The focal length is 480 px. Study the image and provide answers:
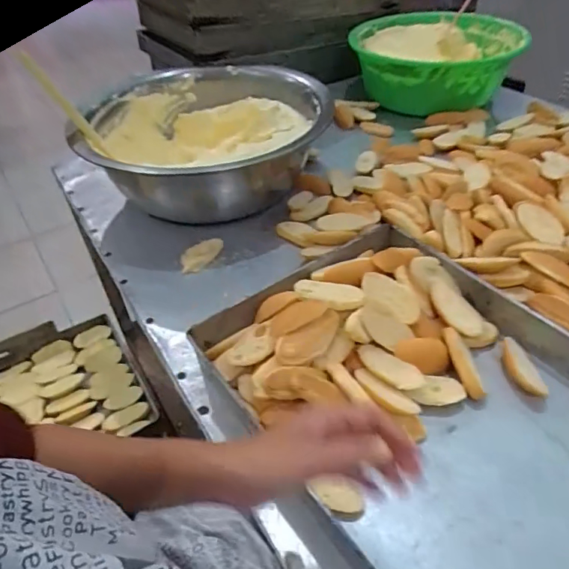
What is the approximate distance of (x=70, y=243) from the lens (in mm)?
1856

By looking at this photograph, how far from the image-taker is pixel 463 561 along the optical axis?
0.455 meters

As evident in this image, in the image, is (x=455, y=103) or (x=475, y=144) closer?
(x=475, y=144)

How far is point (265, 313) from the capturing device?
2.069 feet

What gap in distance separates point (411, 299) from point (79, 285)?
4.873ft

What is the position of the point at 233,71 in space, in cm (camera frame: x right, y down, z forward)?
(-11.3, -47.6, 107.5)

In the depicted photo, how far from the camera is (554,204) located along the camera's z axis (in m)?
0.773

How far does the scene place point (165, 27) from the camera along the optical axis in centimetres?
117.1

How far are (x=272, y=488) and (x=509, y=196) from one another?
65.0 cm

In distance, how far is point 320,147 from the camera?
109.9 centimetres

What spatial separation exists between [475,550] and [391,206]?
1.721 feet

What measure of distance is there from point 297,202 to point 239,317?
30.4 centimetres

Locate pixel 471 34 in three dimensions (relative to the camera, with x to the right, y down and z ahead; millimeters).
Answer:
(481, -645, 1238)

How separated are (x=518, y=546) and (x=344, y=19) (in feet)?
4.246

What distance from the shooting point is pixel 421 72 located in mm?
1062

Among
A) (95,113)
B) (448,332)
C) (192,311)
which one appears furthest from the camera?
(95,113)

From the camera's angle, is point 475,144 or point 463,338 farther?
point 475,144

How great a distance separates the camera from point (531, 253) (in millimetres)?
661

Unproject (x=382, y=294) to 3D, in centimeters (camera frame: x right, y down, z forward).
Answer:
(12.9, 1.3, 63.0)

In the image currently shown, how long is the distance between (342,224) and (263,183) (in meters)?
0.174

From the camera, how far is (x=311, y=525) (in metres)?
0.476

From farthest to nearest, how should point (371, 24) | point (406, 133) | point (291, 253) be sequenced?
point (371, 24)
point (406, 133)
point (291, 253)

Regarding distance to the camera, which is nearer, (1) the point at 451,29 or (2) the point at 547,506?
(2) the point at 547,506
